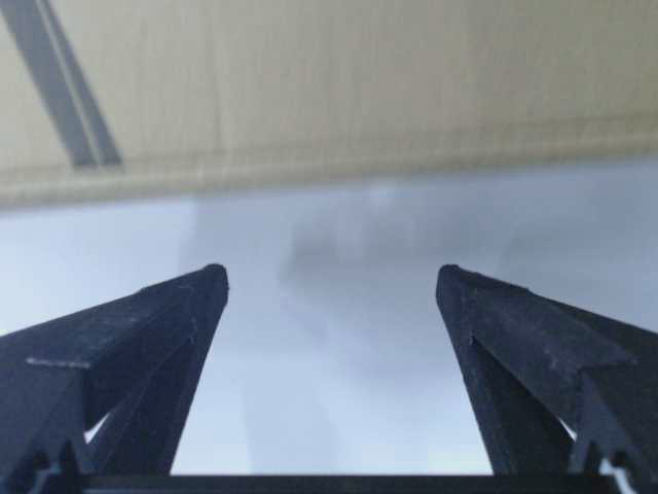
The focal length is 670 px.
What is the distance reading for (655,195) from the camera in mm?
199
